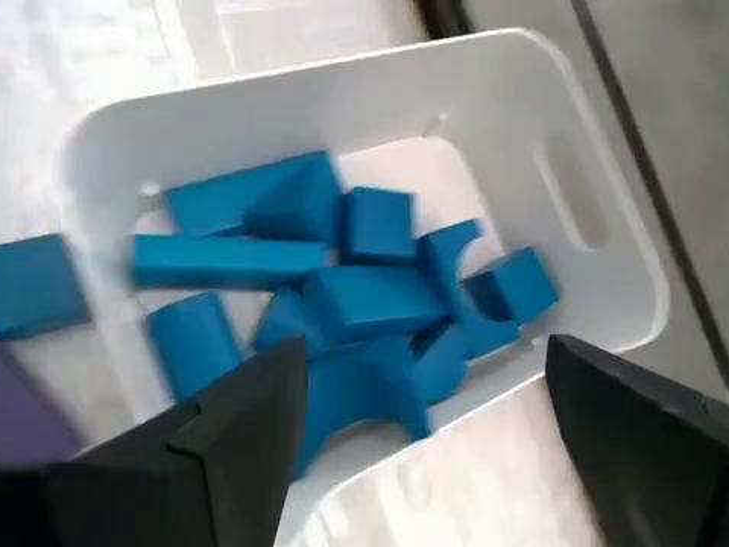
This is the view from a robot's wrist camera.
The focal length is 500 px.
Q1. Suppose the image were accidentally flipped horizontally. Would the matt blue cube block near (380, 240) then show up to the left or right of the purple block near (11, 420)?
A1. left

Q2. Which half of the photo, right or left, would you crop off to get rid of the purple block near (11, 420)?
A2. left

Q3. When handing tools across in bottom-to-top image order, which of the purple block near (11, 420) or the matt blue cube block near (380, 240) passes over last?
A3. the matt blue cube block

